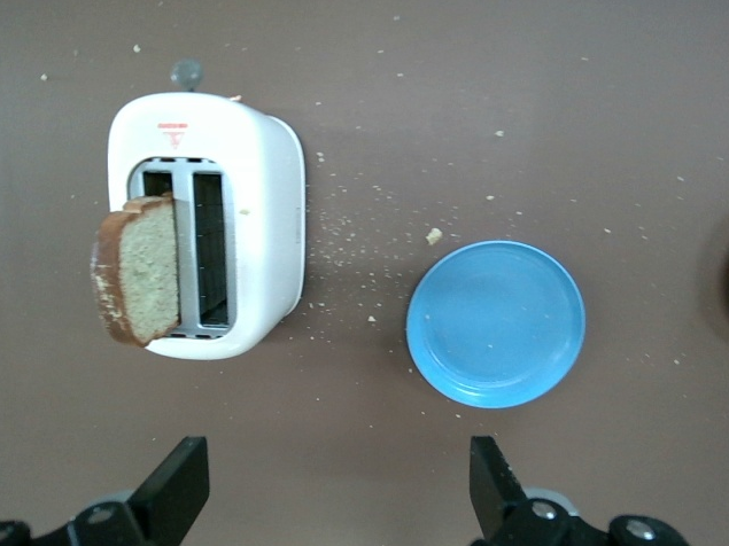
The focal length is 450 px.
Question: Is the toaster at pixel (x=263, y=204) nearer to the camera than the blue plate at pixel (x=497, y=322), or the other way round?
Answer: The toaster.

Question: Is the surface at (x=354, y=30) nearer the camera than the surface at (x=181, y=530), or is it the reverse?
Answer: The surface at (x=181, y=530).

Question: Would you say the surface at (x=349, y=463) is behind the surface at (x=496, y=517), depth-wise, from the camera's view? Yes or no?
Answer: Yes.

